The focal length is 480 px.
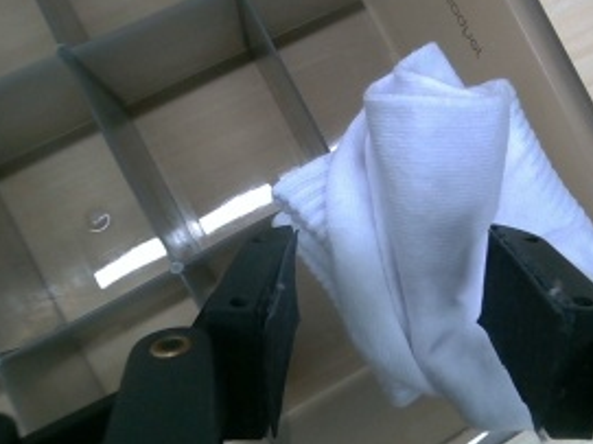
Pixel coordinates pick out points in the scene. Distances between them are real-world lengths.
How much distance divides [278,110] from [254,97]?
11 mm

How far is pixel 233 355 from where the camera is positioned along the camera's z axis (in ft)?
0.234

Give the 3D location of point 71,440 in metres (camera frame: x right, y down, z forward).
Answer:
(-0.029, 0.028, 0.064)

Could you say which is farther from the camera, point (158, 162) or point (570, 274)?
point (158, 162)

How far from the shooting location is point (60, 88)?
0.561 ft

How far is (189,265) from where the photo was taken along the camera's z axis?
152 millimetres

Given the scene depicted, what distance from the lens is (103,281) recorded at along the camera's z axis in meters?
0.197

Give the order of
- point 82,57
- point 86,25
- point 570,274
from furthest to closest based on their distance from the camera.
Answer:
point 86,25
point 82,57
point 570,274

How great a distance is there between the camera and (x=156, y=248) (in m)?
0.199

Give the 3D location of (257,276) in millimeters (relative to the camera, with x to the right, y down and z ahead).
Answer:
(-6, 9, 80)

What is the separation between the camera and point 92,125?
0.202m

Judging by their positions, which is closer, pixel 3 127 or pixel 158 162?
pixel 3 127

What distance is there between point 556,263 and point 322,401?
140 mm

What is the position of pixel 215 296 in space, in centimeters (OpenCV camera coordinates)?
(-1.2, 1.2, 7.5)

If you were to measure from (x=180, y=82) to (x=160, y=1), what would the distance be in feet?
0.121

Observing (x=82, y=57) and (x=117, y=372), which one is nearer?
(x=82, y=57)

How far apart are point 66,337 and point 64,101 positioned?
0.289 feet

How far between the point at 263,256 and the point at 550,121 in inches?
3.91

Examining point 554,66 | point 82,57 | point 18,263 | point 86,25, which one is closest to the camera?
point 554,66

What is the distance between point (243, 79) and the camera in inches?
8.08

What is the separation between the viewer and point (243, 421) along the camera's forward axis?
0.241ft

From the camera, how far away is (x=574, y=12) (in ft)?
0.693

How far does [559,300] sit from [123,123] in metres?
0.162
